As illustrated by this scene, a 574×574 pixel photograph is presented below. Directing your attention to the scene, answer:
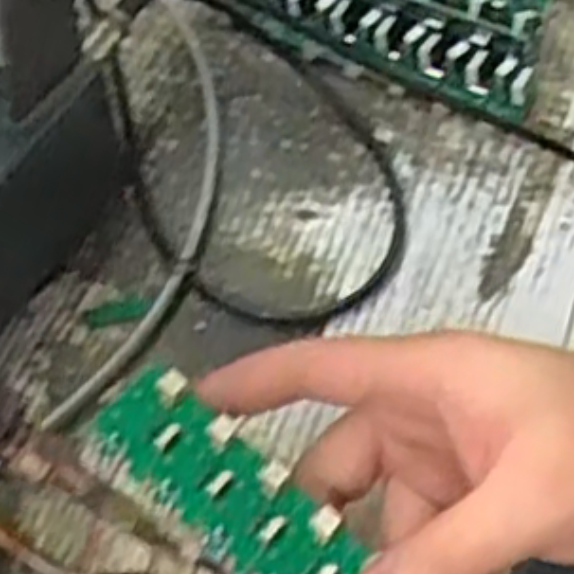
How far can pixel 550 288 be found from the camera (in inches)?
16.40

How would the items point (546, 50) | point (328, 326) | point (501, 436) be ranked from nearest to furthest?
point (501, 436), point (328, 326), point (546, 50)

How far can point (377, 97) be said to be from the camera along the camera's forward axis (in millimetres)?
455

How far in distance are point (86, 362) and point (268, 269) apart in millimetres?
72

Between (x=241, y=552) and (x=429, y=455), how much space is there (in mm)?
61

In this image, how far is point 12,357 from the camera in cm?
40.8

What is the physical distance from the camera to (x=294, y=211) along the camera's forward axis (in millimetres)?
435

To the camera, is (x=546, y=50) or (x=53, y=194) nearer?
(x=53, y=194)

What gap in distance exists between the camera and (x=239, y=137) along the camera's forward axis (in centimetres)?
45.3

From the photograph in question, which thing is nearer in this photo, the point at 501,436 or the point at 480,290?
the point at 501,436

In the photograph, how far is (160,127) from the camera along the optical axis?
1.493 ft

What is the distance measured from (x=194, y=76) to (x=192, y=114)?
0.057 ft

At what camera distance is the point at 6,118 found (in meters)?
0.37

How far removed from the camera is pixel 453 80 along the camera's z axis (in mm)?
453

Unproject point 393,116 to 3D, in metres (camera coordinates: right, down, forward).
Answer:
(0.042, -0.068, 0.454)

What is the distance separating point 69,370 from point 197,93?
0.409ft

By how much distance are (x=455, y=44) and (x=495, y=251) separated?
0.09 m

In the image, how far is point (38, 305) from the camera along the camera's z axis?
415 mm

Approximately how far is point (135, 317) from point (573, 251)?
0.534 ft

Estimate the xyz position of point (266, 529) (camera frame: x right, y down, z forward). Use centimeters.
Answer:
(-0.6, 6.8, 32.7)

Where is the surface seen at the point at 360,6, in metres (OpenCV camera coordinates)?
(0.030, -0.112, 0.457)

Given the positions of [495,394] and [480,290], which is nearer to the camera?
[495,394]

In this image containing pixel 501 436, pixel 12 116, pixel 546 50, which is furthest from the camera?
pixel 546 50
